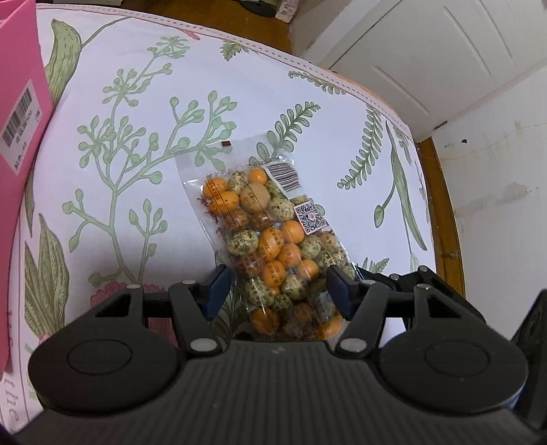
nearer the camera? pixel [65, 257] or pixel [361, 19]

pixel [65, 257]

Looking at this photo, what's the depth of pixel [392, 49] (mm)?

903 mm

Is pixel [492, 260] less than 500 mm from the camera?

no

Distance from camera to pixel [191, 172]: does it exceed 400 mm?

no

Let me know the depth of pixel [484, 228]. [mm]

1031 mm

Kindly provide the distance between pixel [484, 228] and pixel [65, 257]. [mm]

1546 mm

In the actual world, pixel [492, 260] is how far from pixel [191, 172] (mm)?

1443 mm

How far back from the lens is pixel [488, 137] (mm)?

1038 mm

